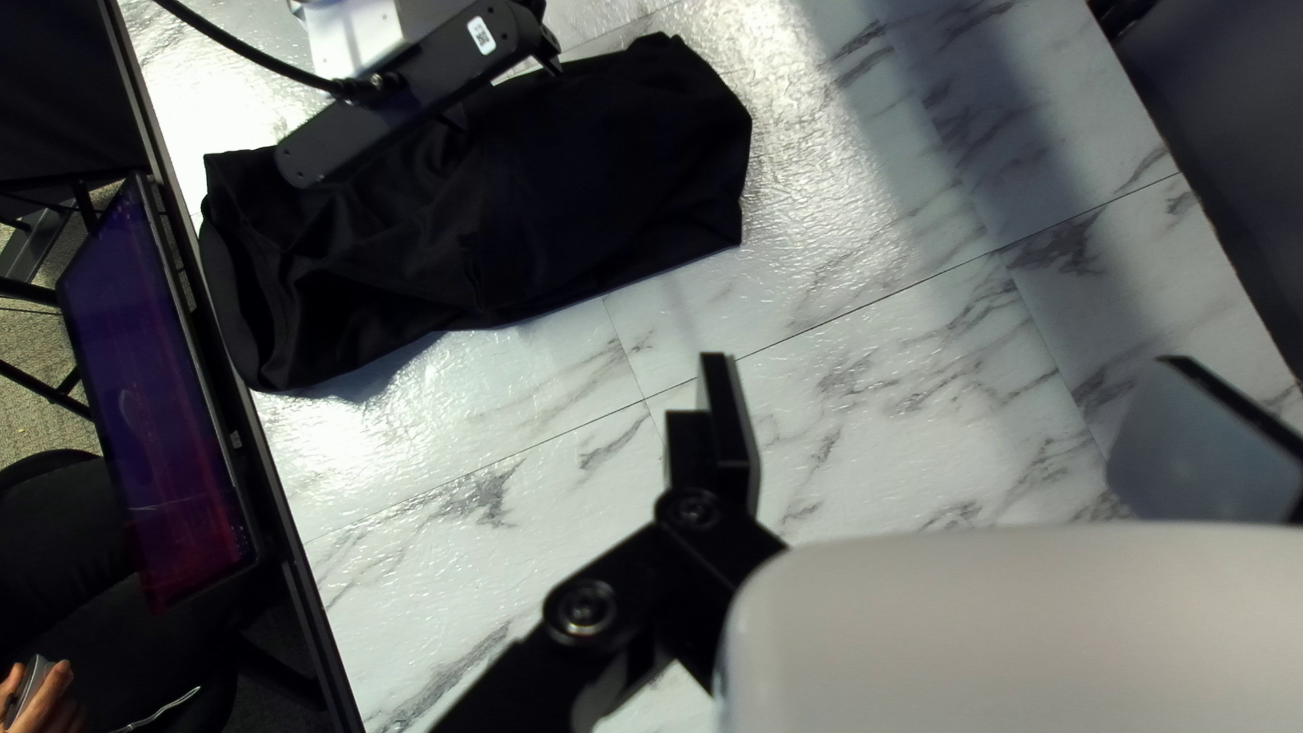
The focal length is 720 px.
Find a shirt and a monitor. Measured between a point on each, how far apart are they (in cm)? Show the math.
Shirt: at (597, 178), depth ≈ 56.1 cm
Monitor: at (149, 409), depth ≈ 61.6 cm
Gap across the image ≈ 43.0 cm
Depth gap = 61.6 - 56.1 = 5.5 cm
Total distance = sqrt(gap across the image^2 + depth gap^2) = sqrt(43.0^2 + 5.5^2) = 43.4 cm
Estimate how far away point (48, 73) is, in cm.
67.7
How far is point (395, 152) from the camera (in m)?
0.597
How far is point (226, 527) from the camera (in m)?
0.592
